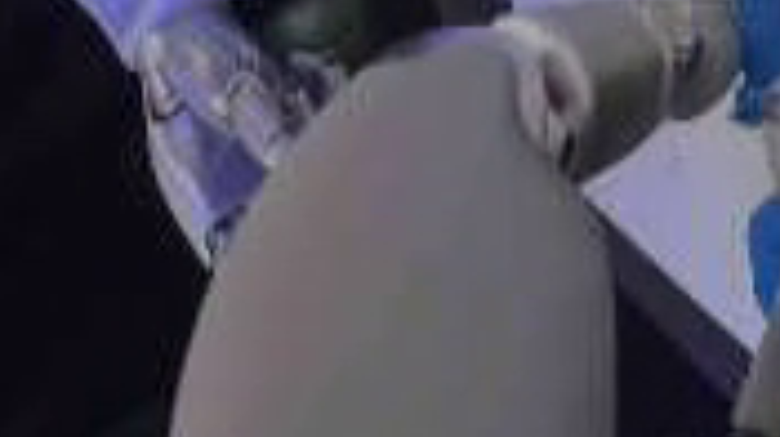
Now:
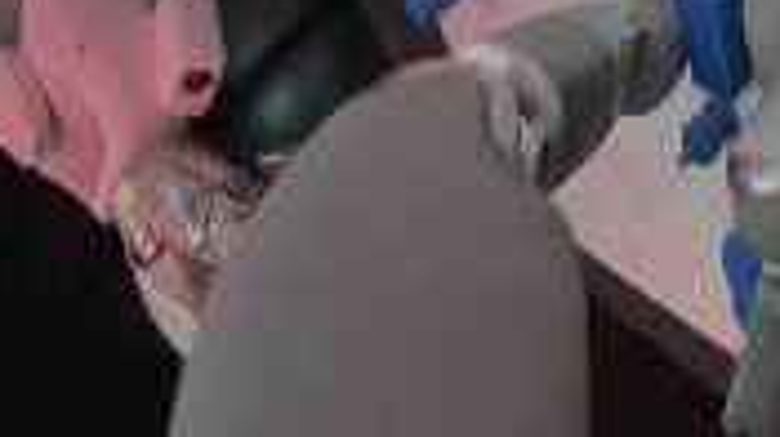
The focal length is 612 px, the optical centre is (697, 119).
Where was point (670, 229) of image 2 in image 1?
[697, 201]
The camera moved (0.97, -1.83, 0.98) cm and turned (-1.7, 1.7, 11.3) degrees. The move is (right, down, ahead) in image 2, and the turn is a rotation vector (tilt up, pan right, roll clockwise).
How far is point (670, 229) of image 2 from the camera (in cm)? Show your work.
Match in image 1: (697, 201)
Lens distortion: too large to triangulate
Depth ≈ 28.6 cm
